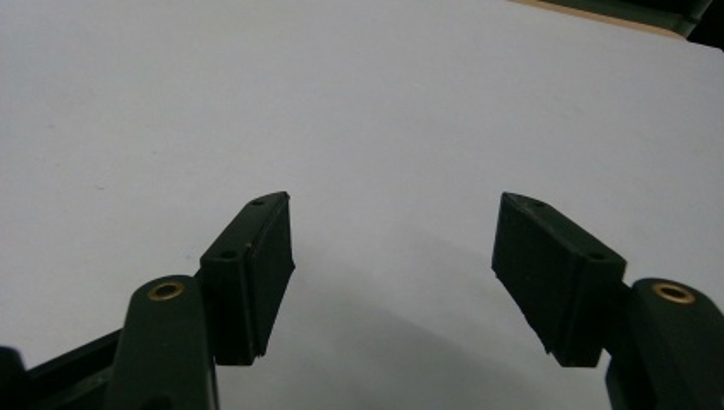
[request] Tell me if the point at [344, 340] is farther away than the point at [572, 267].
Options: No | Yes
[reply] Yes
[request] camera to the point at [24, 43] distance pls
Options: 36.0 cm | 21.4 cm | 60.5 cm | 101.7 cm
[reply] 21.4 cm
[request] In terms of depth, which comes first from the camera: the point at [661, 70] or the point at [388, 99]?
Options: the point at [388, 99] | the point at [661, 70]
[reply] the point at [388, 99]
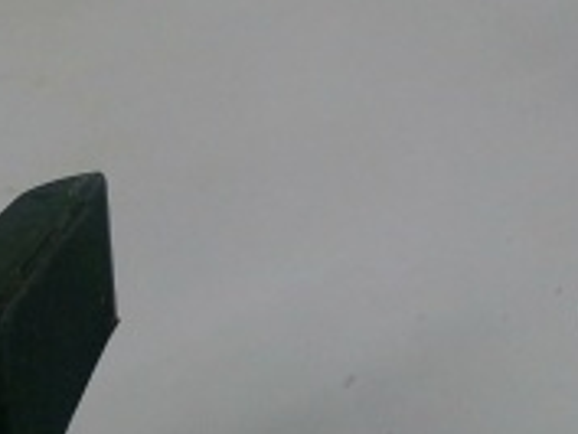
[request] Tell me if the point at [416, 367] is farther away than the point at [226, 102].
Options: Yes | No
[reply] No
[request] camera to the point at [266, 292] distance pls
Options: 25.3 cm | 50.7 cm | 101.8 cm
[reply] 25.3 cm
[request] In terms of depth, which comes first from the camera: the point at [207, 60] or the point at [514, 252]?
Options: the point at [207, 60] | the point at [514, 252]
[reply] the point at [514, 252]
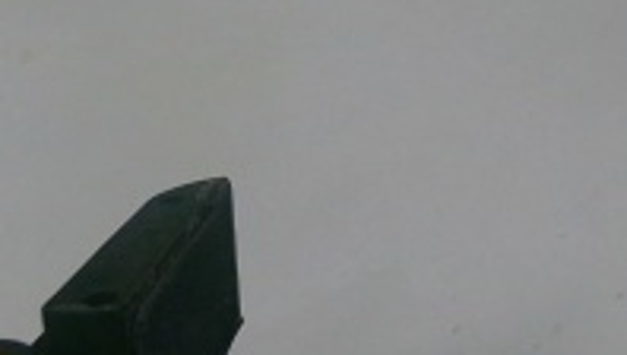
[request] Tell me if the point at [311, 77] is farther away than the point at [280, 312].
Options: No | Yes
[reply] Yes
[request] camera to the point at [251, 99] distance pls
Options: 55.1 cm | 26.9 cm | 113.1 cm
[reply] 26.9 cm
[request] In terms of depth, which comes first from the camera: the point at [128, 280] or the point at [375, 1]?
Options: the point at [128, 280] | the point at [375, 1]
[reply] the point at [128, 280]
